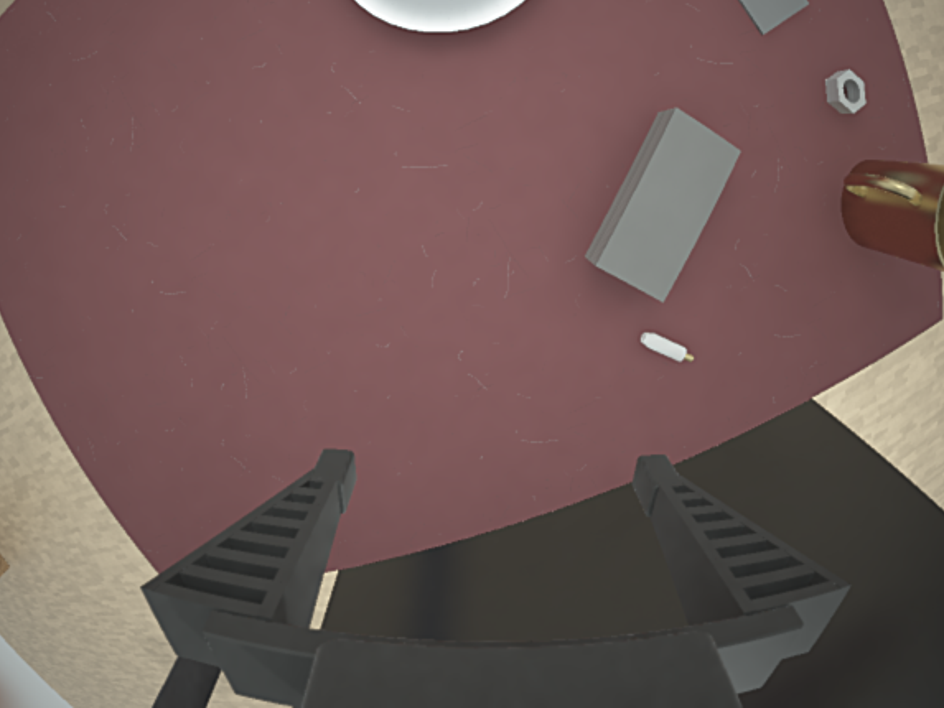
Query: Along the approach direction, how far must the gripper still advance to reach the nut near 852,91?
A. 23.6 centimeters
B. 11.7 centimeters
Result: A
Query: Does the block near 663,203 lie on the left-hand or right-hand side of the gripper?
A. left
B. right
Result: B
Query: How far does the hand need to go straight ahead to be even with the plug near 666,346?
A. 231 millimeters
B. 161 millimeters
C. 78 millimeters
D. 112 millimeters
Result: A
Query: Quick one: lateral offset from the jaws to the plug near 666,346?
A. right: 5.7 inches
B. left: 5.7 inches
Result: A
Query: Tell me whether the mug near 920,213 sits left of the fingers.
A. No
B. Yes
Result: A
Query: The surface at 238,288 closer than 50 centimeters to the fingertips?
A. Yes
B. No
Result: A
